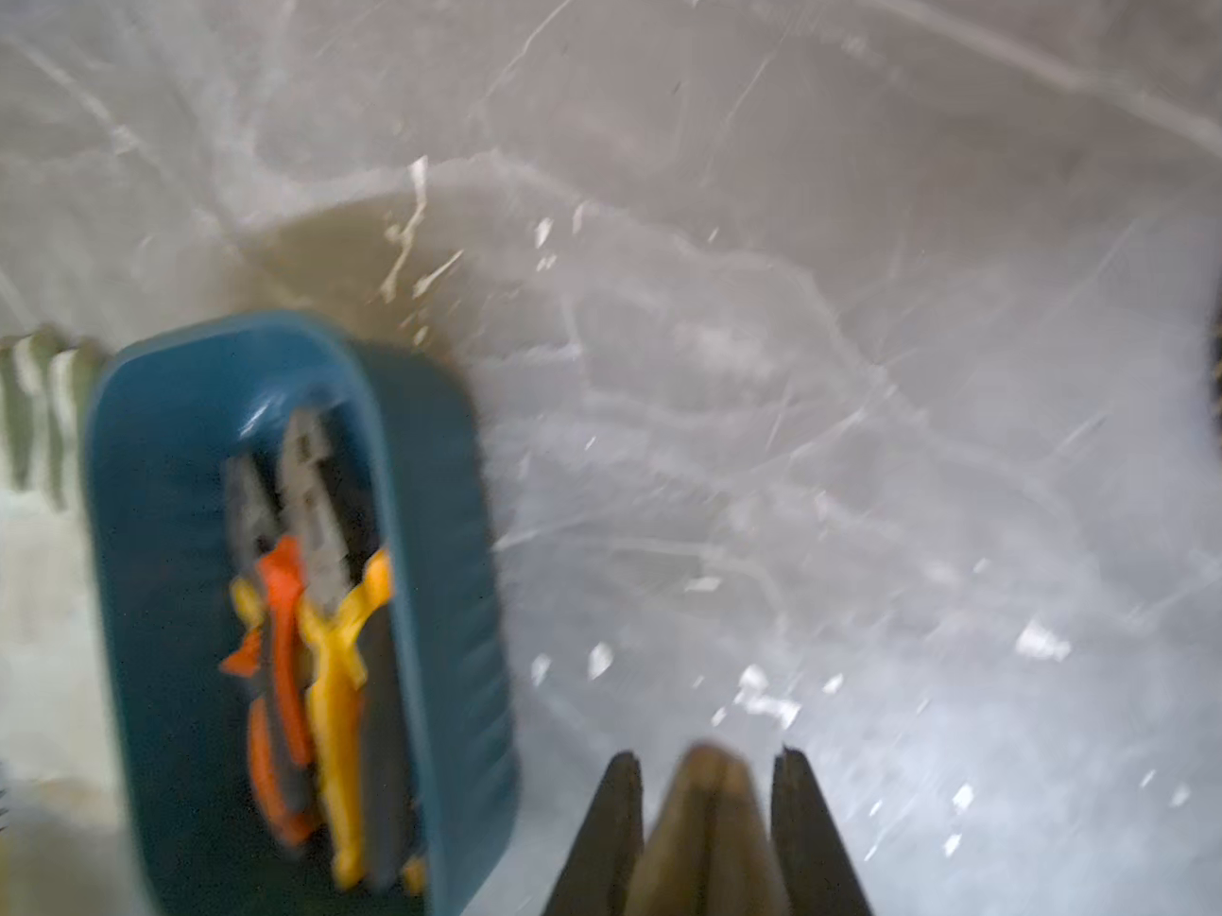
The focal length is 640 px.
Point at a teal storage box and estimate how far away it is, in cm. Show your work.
Pixel: (198, 395)
Opposite edges: (110, 678), (499, 629)
Apparent span = sqrt((499 - 110)**2 + (678 - 629)**2) = 392 px
Actual span ~ 16.8 cm
Distance = focal length * actual span / apparent span = 640 * 16.8 / 392 = 27.4 cm
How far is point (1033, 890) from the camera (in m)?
0.218
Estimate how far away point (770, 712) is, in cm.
24.4
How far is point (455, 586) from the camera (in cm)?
24.3
